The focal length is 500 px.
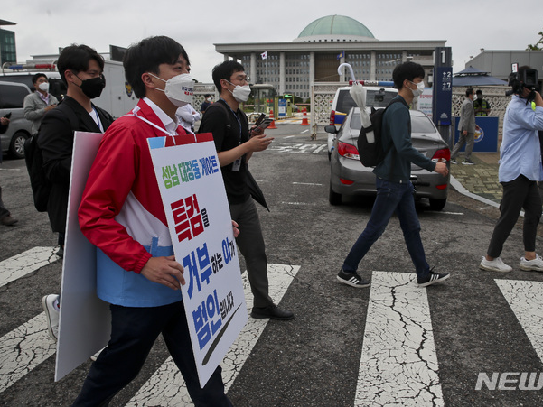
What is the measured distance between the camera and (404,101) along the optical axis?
4281 mm

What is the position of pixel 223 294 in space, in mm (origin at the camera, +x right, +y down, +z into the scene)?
(-207, 396, 2189)

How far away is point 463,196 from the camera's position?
9.29 metres

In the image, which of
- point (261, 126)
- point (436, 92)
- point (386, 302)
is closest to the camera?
point (261, 126)

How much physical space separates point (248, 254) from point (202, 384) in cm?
183

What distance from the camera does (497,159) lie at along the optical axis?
1395 centimetres

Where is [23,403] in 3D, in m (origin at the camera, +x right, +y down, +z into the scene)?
(-1.37, 1.11, 2.83)

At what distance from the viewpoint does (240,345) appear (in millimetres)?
3467

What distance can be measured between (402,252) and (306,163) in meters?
7.82

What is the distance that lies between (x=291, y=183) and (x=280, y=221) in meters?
3.26

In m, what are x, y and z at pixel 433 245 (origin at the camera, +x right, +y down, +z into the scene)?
(1.93, 0.51, 5.95)

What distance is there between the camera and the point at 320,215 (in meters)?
7.47

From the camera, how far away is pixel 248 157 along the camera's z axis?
356 cm

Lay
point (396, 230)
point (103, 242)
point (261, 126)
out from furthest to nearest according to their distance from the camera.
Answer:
point (396, 230), point (261, 126), point (103, 242)

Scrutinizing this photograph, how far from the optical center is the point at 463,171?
1181cm

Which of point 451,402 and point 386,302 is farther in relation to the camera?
point 386,302

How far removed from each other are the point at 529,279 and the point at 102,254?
423 centimetres

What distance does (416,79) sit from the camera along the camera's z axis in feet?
14.1

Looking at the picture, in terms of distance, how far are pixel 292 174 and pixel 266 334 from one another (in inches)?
314

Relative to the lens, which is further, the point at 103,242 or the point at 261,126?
the point at 261,126

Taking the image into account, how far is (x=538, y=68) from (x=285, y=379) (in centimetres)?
4130

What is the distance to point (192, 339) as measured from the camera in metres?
1.86

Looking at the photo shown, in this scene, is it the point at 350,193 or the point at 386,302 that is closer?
the point at 386,302
